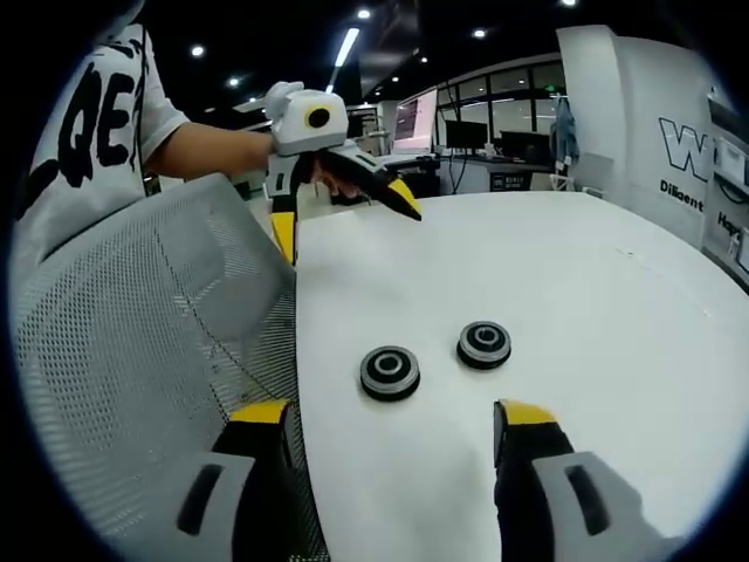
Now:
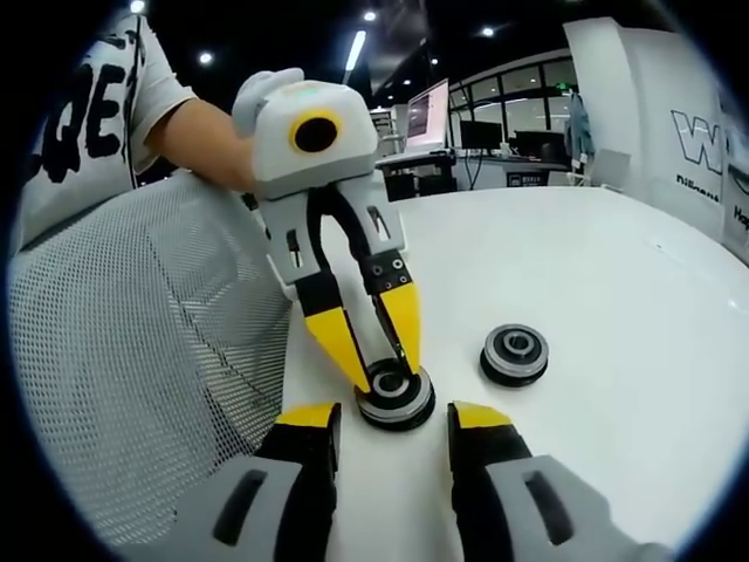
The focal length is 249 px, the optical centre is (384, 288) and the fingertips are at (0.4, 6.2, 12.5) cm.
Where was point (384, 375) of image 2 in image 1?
[384, 357]
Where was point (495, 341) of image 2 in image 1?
[468, 334]
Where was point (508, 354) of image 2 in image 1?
[478, 344]
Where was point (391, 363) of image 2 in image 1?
[390, 349]
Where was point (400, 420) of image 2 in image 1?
[394, 392]
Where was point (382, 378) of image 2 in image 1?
[382, 360]
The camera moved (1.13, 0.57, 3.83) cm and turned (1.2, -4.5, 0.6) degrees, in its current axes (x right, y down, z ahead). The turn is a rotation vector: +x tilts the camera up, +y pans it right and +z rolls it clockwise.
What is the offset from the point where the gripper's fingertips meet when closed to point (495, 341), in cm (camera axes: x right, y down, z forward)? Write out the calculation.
Same point in image 1: (468, 334)
Lens distortion: small
With the camera's turn undone = (468, 334) rotated by (-1.2, 4.5, -0.6) degrees = (491, 340)
Disparity in x = 491 - 495 = -4 px, too small to triangulate
Estimated depth ≈ 14.3 cm
Right of the camera ≈ 7.0 cm
Down from the camera ≈ 3.3 cm
From the fingertips = (right, down, depth) - fingertips = (7.0, 3.3, 14.3) - (0.4, 6.2, 12.5) = (6.6, -2.9, 1.8) cm
If I closed now, would that point be between the fingertips? no
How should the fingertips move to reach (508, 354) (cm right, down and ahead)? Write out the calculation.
Same point in image 1: (478, 344)
Lens distortion: too large to triangulate
Estimated depth ≈ 13.1 cm
Right of the camera ≈ 7.3 cm
Down from the camera ≈ 3.9 cm
From the fingertips = (right, down, depth) - fingertips = (7.3, 3.9, 13.1) - (0.4, 6.2, 12.5) = (6.9, -2.3, 0.6) cm
If I closed now, would that point be between the fingertips? no
